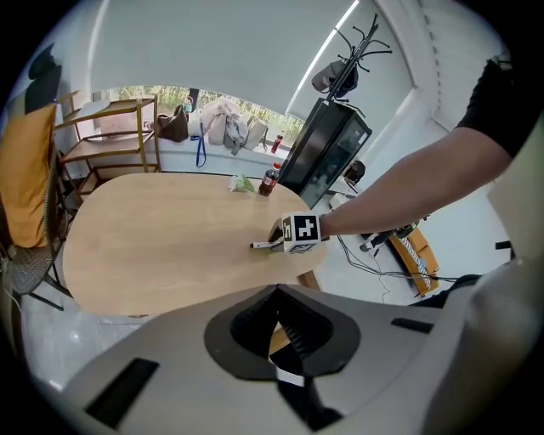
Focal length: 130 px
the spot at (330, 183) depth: 3.9 ft
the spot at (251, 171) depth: 4.1 ft
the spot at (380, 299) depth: 3.5 ft
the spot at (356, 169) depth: 5.9 ft
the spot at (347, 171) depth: 6.2 ft
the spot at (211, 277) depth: 1.0 ft
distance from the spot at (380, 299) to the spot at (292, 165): 5.7 ft
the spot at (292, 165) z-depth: 3.2 ft
